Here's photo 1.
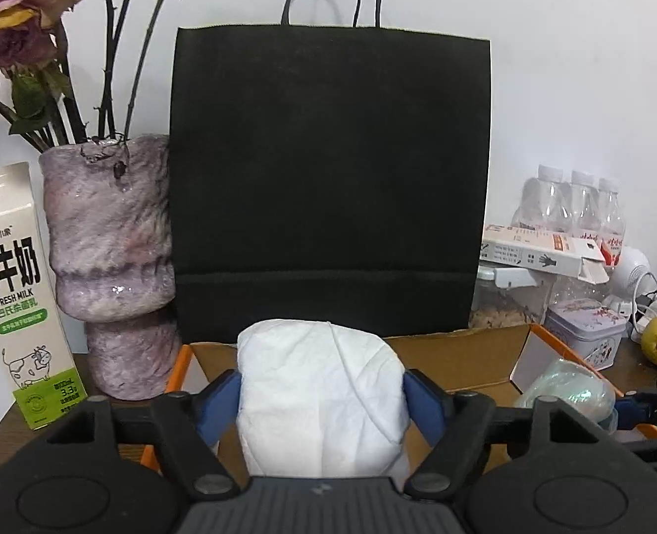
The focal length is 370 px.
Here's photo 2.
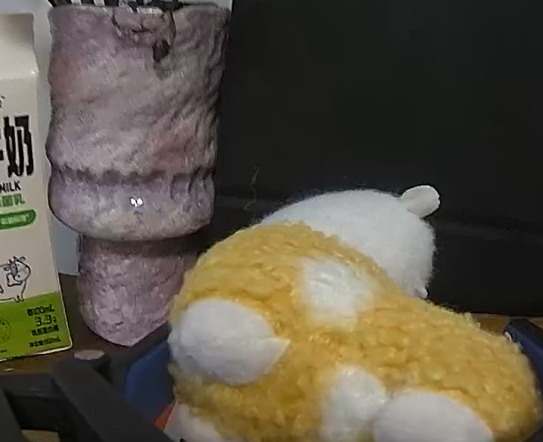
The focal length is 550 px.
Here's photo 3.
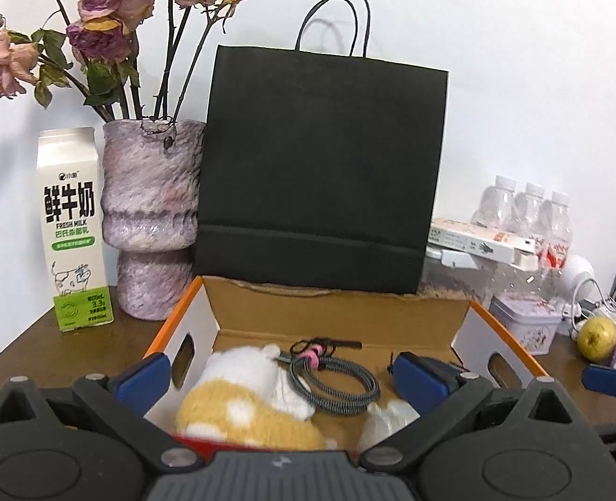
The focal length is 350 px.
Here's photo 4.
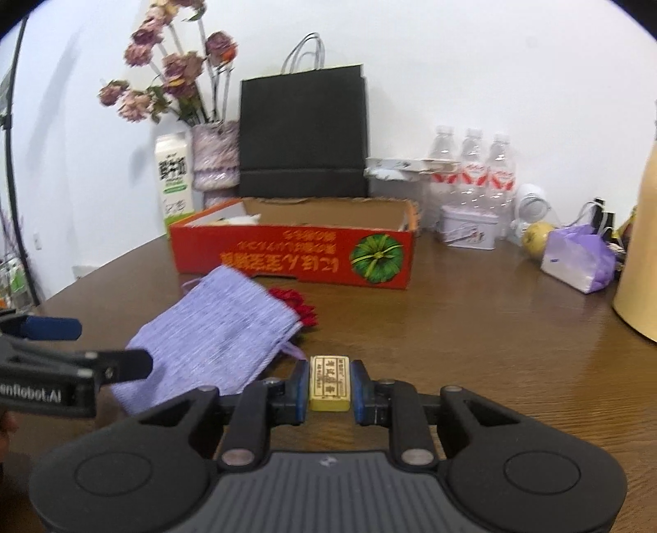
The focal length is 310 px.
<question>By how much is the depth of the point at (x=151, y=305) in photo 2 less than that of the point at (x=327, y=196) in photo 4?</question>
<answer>162 millimetres.</answer>
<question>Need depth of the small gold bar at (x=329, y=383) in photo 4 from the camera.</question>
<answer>About 115 millimetres.</answer>
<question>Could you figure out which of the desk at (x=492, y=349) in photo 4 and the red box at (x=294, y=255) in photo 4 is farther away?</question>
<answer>The red box.</answer>
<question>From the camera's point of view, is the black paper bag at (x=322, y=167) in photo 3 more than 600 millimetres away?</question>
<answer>No.</answer>
